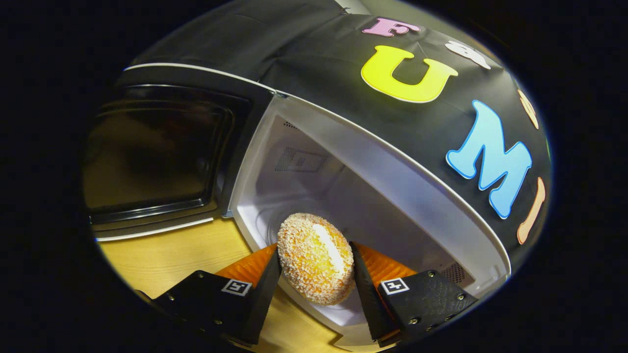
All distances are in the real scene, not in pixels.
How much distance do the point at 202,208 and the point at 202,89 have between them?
0.591 ft

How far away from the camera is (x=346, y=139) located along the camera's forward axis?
0.11 metres

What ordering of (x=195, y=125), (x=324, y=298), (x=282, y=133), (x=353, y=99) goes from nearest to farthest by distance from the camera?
(x=324, y=298), (x=195, y=125), (x=282, y=133), (x=353, y=99)

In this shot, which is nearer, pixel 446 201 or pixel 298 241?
pixel 446 201

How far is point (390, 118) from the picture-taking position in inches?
16.50

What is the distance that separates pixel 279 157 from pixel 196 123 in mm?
137

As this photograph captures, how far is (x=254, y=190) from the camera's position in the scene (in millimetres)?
231

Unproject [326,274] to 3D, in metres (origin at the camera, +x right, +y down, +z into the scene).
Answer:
(0.008, 0.075, 0.091)

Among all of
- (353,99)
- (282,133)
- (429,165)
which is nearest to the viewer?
(282,133)

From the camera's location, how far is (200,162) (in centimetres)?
15.3

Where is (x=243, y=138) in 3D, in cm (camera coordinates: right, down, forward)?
(-8.8, -5.7, 17.2)

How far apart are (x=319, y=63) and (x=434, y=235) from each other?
775mm

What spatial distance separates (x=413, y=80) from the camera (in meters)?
0.34

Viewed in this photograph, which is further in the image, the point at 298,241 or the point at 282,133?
the point at 282,133

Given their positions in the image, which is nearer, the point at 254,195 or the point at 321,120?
the point at 321,120

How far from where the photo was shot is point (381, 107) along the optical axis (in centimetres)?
42.9

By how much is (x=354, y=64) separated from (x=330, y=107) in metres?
0.25

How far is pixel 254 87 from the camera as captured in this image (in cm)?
13.2

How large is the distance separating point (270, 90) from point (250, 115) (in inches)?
1.60

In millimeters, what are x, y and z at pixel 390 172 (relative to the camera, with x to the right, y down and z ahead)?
(46, -5, 87)

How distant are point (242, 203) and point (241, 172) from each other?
0.196 ft

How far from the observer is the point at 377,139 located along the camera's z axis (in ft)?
0.30

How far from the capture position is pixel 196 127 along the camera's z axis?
0.391 feet
